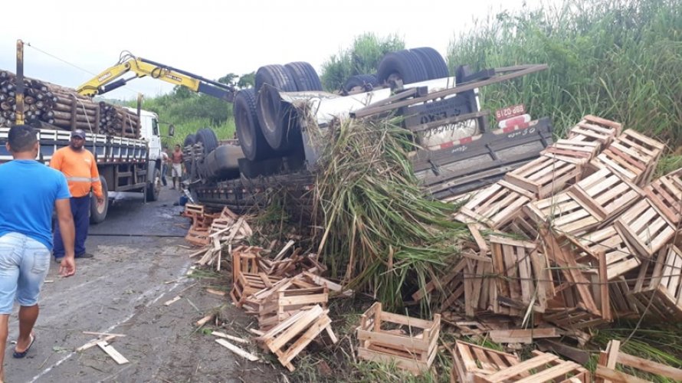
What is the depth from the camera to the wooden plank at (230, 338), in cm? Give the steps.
Edge pixels: (211, 332), (249, 343)
Physical span parallel to the image plane ≈ 35.0 cm
Span in the image = √((249 - 211)² + (343 - 332)²) = 40 px
Focal length ≈ 500 px
Distance from the camera = focal length · physical span / span in the image = 500 · 35.0 / 40 = 437.5 cm
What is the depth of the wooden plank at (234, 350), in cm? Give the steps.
Edge pixels: (215, 339), (257, 360)
Physical span parallel to the image plane ≈ 39.1 cm
Span in the image = √((257 - 215)² + (360 - 339)²) = 47 px
Distance from the camera = focal length · physical span / span in the image = 500 · 39.1 / 47 = 416.0 cm
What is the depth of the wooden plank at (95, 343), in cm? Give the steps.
Edge pixels: (75, 350), (118, 335)
Physical span parallel to the image plane ≈ 38.1 cm
Span in the image = √((118 - 75)² + (350 - 335)²) = 46 px
Distance from the camera = focal length · physical span / span in the image = 500 · 38.1 / 46 = 414.1 cm
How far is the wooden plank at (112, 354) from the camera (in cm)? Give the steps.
Edge pixels: (100, 341), (124, 363)
Physical span parallel to the image plane ≈ 27.0 cm
Span in the image = √((124 - 100)² + (363 - 341)²) = 33 px
Distance from the camera = focal length · physical span / span in the image = 500 · 27.0 / 33 = 409.1 cm
